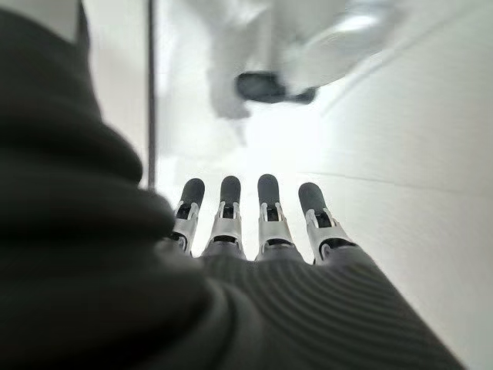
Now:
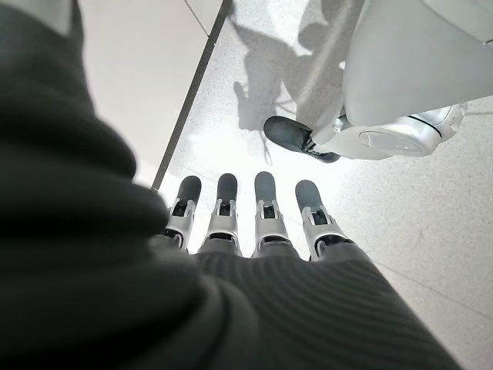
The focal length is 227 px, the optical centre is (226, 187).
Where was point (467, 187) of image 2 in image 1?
[458, 77]
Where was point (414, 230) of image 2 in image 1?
[418, 139]
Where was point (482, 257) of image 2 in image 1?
out of view
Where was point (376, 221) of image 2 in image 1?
[377, 142]
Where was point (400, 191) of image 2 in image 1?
[394, 103]
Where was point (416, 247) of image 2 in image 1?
[424, 155]
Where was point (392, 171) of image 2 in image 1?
[379, 84]
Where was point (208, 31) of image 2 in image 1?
out of view
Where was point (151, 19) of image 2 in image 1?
out of view
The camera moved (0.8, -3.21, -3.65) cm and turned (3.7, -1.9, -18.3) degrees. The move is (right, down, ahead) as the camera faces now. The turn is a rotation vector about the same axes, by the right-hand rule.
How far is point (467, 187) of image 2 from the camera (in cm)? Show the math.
Match in image 1: (458, 77)
Lens distortion: too large to triangulate
Depth by eye ≈ 45.0 cm
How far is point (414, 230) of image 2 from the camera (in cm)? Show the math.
Match in image 1: (418, 139)
Lens distortion: small
With the camera's turn undone = (418, 139) rotated by (-3.7, 1.9, 18.3) degrees = (434, 218)
Shift in x = 434 - 414 = 20 px
Pixels from centre = 434 - 226 = 208 px
Depth = (focal length × move right - pixels from centre × move ahead) / shift = (227 × 0.8 - 208 × (-3.65)) / 20 = (181.6 - (-759.2)) / 20 = 940.8 / 20 = 47.0 cm
